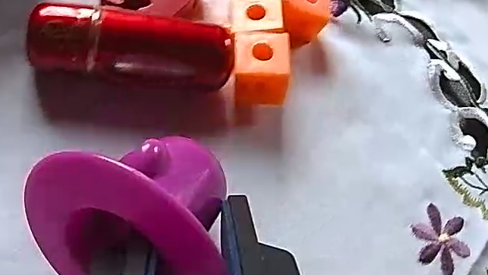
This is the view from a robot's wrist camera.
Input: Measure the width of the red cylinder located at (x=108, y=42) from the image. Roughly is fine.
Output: 24mm.
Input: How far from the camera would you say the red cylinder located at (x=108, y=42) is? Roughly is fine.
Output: 151mm.
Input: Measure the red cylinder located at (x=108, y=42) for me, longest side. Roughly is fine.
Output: 71mm.
